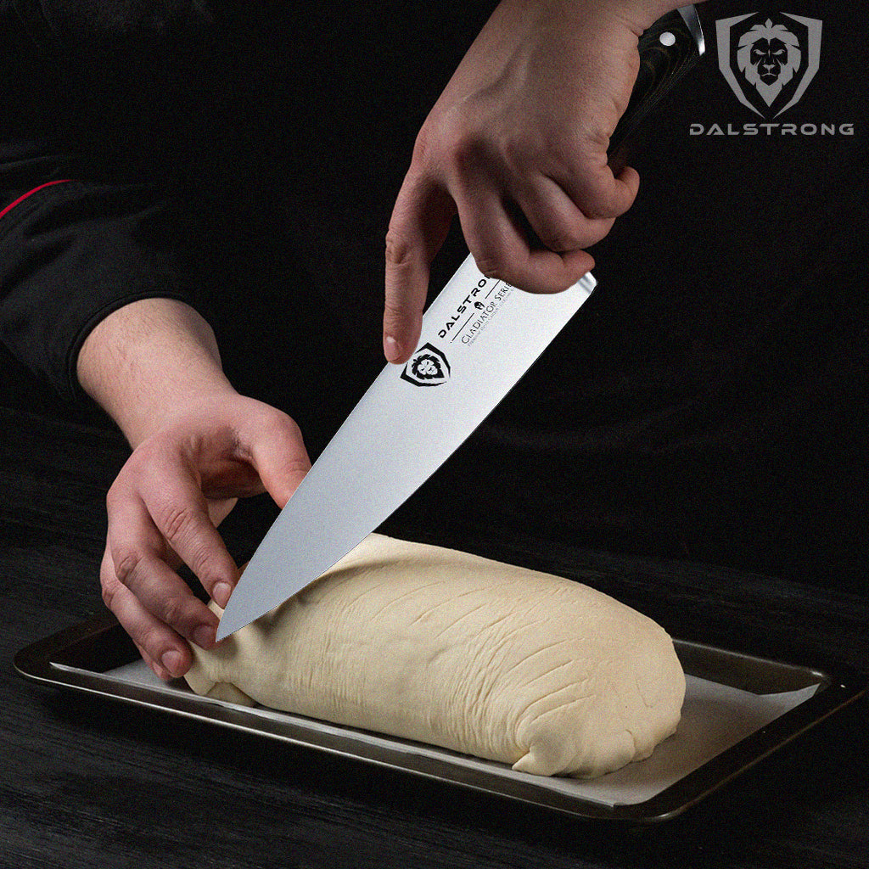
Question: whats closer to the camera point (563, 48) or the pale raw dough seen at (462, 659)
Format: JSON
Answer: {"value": "point (563, 48)"}

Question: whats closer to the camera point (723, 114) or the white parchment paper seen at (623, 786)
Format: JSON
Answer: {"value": "white parchment paper seen at (623, 786)"}

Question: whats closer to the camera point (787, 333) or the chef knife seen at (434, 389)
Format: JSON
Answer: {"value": "chef knife seen at (434, 389)"}

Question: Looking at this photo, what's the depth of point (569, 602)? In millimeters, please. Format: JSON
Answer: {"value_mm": 781}

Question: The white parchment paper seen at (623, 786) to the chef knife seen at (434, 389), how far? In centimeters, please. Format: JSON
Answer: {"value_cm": 19.6}

